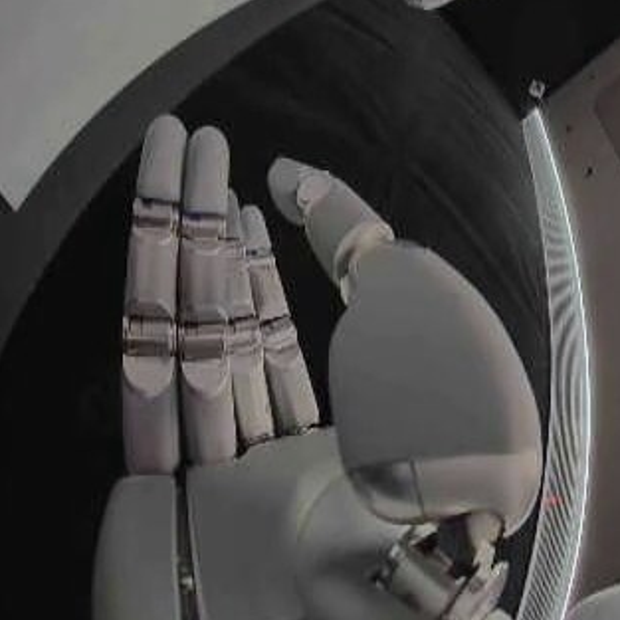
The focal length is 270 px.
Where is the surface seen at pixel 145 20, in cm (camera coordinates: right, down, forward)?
(-10.5, -13.9, 10.8)

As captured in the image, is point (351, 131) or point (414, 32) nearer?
point (351, 131)

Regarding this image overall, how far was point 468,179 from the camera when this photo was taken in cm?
115.5

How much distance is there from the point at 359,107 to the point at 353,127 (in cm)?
10.8

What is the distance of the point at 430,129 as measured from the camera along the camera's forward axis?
1082 millimetres

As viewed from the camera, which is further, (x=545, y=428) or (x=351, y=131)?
(x=545, y=428)

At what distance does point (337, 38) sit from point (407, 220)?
727mm

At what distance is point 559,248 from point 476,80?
136.2 cm

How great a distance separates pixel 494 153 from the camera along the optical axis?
57.38 inches

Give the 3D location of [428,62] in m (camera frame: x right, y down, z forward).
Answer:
(0.761, -1.258, 1.311)

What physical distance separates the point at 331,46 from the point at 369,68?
19.4 centimetres

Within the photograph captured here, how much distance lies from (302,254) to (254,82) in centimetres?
45.9

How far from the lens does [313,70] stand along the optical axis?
0.798m

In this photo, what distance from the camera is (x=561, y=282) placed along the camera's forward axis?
4.515 feet

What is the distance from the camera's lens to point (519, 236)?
1.357 m

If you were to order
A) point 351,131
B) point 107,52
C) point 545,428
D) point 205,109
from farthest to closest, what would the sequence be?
point 545,428
point 351,131
point 205,109
point 107,52

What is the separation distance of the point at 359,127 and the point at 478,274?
705 millimetres

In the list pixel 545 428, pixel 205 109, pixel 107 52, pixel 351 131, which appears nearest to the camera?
pixel 107 52

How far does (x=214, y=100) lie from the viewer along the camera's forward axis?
607 mm

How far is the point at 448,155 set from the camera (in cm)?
111.1

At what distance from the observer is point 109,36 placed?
9.1cm

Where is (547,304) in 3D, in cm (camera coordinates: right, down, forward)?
(160.4, 0.9, 138.7)

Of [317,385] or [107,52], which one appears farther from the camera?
[317,385]
